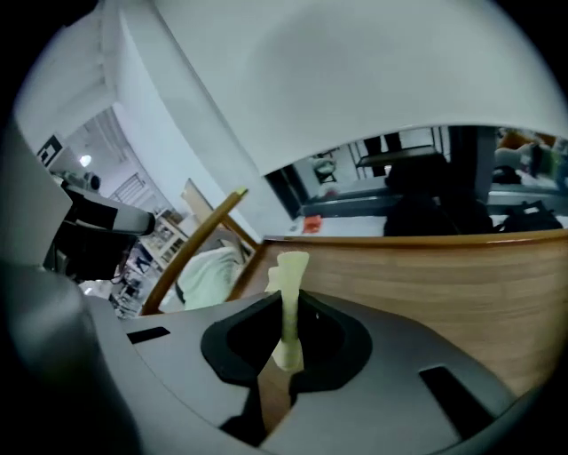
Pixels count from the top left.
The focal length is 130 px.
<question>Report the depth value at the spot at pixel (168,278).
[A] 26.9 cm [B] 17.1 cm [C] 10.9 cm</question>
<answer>[B]</answer>
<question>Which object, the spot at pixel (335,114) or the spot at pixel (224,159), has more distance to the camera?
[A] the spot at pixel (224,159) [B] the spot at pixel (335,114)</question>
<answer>[A]</answer>
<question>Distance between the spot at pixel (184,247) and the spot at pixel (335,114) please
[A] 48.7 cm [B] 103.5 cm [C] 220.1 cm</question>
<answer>[A]</answer>
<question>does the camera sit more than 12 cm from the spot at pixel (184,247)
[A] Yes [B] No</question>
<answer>[A]</answer>
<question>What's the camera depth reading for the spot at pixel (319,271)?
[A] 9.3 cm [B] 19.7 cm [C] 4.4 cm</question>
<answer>[B]</answer>
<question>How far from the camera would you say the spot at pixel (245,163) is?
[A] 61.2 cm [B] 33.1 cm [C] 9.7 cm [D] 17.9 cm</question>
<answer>[A]</answer>
